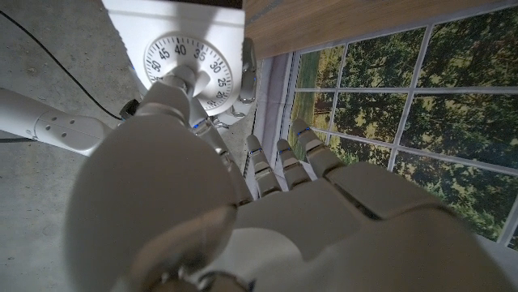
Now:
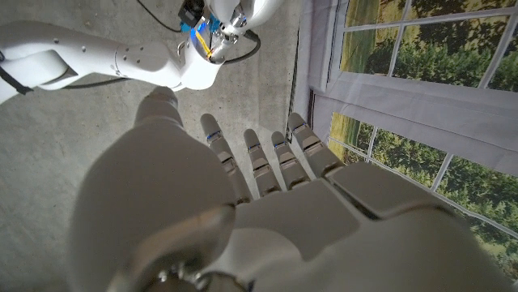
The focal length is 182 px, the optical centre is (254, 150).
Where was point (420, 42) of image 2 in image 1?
[341, 149]
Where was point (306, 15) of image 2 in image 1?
[261, 103]
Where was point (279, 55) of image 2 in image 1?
[237, 128]
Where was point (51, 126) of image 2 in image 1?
out of view
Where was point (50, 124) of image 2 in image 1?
out of view
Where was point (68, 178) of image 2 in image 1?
out of view
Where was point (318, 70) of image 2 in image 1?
[269, 149]
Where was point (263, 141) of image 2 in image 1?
hidden
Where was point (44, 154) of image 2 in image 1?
out of view
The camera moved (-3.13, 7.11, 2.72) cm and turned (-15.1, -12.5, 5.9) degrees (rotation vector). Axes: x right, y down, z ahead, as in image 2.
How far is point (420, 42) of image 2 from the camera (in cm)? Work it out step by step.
Same point in image 1: (341, 149)
Lens distortion: small, but non-square pixels can throw off triangulation
Depth by eye ≈ 46.1 cm
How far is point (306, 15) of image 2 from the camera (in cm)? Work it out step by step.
Same point in image 1: (261, 103)
Lens distortion: small, but non-square pixels can throw off triangulation
Depth by eye ≈ 79.6 cm
